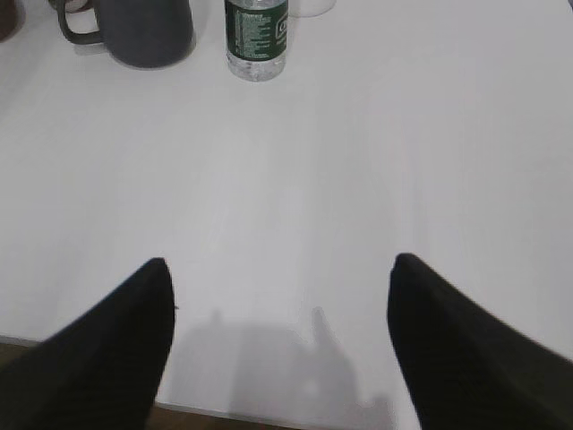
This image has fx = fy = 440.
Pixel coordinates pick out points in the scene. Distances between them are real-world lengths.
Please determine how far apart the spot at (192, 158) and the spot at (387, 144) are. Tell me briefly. Roughly 15 cm.
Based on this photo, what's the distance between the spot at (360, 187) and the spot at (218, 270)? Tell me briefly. I get 12 cm.
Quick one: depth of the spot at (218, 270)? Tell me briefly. 28 cm, roughly.
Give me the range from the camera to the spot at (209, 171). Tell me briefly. 33 cm or so.
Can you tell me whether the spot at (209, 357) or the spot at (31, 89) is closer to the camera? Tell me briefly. The spot at (209, 357) is closer.
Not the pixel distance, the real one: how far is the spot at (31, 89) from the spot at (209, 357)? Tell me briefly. approx 28 cm
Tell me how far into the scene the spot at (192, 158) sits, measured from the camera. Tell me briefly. About 33 cm from the camera.
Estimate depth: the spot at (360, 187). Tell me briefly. I'd estimate 32 cm.
